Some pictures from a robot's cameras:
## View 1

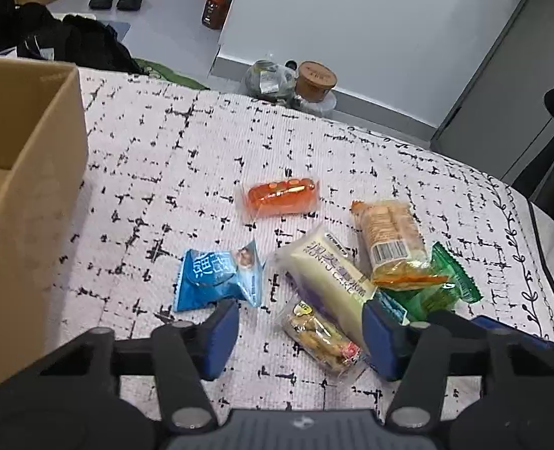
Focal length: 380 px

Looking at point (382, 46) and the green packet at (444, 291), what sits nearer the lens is the green packet at (444, 291).
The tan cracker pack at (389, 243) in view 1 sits 9.7 in from the camera.
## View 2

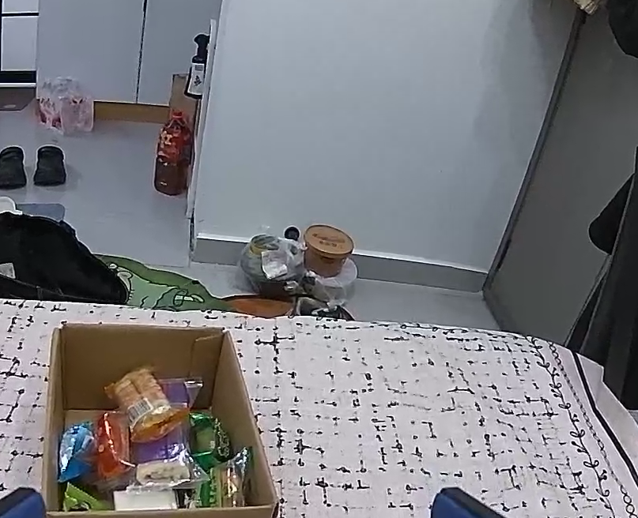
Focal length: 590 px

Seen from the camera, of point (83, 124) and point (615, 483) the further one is point (83, 124).
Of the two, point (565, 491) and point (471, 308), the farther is point (471, 308).
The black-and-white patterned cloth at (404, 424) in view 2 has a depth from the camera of 22.9 in.
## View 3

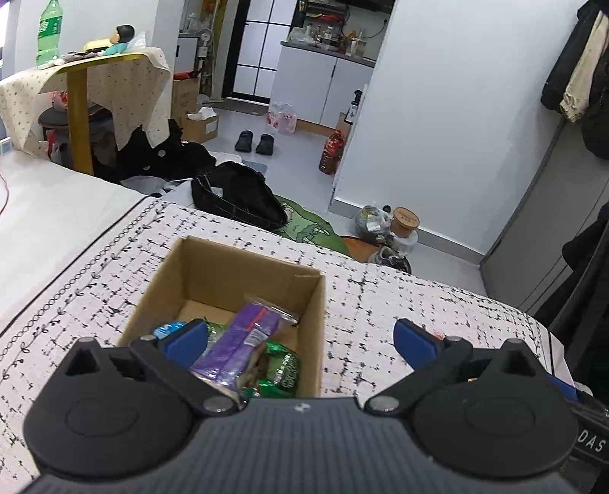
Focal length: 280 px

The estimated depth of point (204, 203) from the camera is 37.8 in.
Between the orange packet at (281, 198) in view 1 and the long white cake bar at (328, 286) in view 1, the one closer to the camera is the long white cake bar.
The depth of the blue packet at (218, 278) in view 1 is 8.4 in.
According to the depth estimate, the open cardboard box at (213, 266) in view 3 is 11.4 in from the camera.
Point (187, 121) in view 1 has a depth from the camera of 13.0 in.
